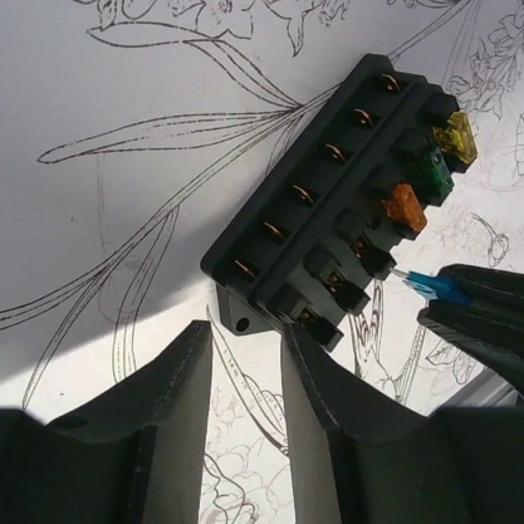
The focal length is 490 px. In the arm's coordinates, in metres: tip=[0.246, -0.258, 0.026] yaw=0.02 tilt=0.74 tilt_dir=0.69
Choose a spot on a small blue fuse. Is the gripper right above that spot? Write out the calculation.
Small blue fuse: at (435, 288)
Where the gripper would land: (195, 303)
Offset right in the picture ≈ 0.038 m
Offset up in the picture ≈ 0.020 m
Picture right, in the arm's axes = (cos(yaw), sin(yaw)) = (cos(0.02), sin(0.02)) = (1.000, 0.020)
Picture up, in the arm's axes = (-sin(yaw), cos(yaw)) = (-0.020, 1.000)
Move = offset right · picture right + offset up · picture up = 0.038 · (1.000, 0.020) + 0.020 · (-0.020, 1.000) = (0.038, 0.021) m
Target = tip + move = (0.246, -0.258) + (0.038, 0.021) = (0.284, -0.237) m
Length of the move = √(0.038² + 0.021²) = 0.043 m
Lined up (within 0.02 m)? 0.043 ≥ 0.02, so no
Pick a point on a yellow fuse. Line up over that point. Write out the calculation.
Yellow fuse: at (455, 138)
Where the gripper would land: (195, 303)
Offset right in the picture ≈ 0.079 m
Offset up in the picture ≈ 0.050 m
Picture right, in the arm's axes = (cos(yaw), sin(yaw)) = (cos(0.02), sin(0.02)) = (1.000, 0.020)
Picture up, in the arm's axes = (-sin(yaw), cos(yaw)) = (-0.020, 1.000)
Move = offset right · picture right + offset up · picture up = 0.079 · (1.000, 0.020) + 0.050 · (-0.020, 1.000) = (0.078, 0.052) m
Target = tip + move = (0.246, -0.258) + (0.078, 0.052) = (0.324, -0.206) m
Length of the move = √(0.078² + 0.052²) = 0.094 m
Lined up already (within 0.02 m)? 0.094 ≥ 0.02, so no
